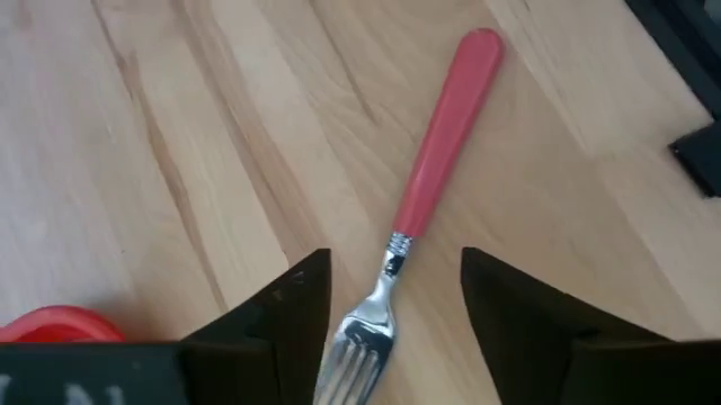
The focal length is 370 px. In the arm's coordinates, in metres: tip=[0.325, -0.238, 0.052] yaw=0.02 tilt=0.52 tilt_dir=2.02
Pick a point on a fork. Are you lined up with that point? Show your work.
Fork: pixel (356, 359)
Spot straight below the gripper: (417, 262)
Offset right in the picture ≈ -0.030 m
Offset up in the picture ≈ -0.046 m
Picture right, in the arm's axes = (cos(yaw), sin(yaw)) = (cos(0.02), sin(0.02)) = (1.000, 0.020)
Picture up, in the arm's axes = (-sin(yaw), cos(yaw)) = (-0.020, 1.000)
Move = offset right × picture right + offset up × picture up = -0.030 × (1.000, 0.020) + (-0.046) × (-0.020, 1.000) = (-0.029, -0.047) m
Target = tip + move = (0.325, -0.238) + (-0.029, -0.047) = (0.296, -0.285) m
Distance to move = √((-0.029)² + (-0.047)²) = 0.055 m
Lined up (within 0.02 m)? 0.055 ≥ 0.02, so no
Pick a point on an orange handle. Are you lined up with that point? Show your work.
Orange handle: pixel (479, 54)
Spot straight below the gripper: (417, 262)
Offset right in the picture ≈ 0.031 m
Offset up in the picture ≈ 0.092 m
Picture right, in the arm's axes = (cos(yaw), sin(yaw)) = (cos(0.02), sin(0.02)) = (1.000, 0.020)
Picture up, in the arm's axes = (-sin(yaw), cos(yaw)) = (-0.020, 1.000)
Move = offset right × picture right + offset up × picture up = 0.031 × (1.000, 0.020) + 0.092 × (-0.020, 1.000) = (0.029, 0.093) m
Target = tip + move = (0.325, -0.238) + (0.029, 0.093) = (0.354, -0.145) m
Distance to move = √(0.029² + 0.093²) = 0.097 m
Lined up (within 0.02 m)? 0.097 ≥ 0.02, so no
